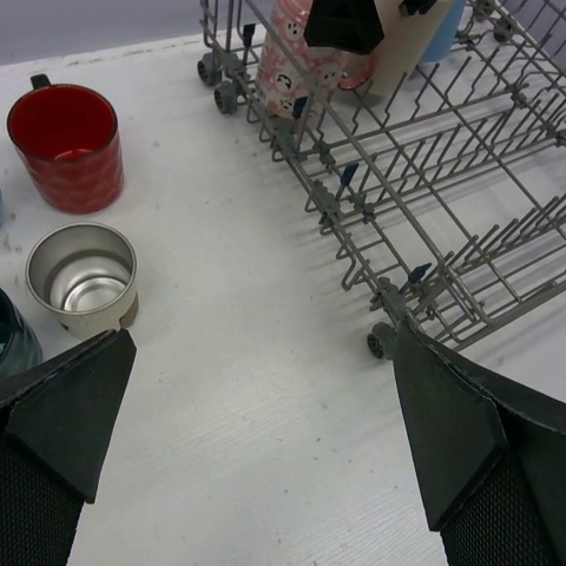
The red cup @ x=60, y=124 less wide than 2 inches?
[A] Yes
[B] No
B
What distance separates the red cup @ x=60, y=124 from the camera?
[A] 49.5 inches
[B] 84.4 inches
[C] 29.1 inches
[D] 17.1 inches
D
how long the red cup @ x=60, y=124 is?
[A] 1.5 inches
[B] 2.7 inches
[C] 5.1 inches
C
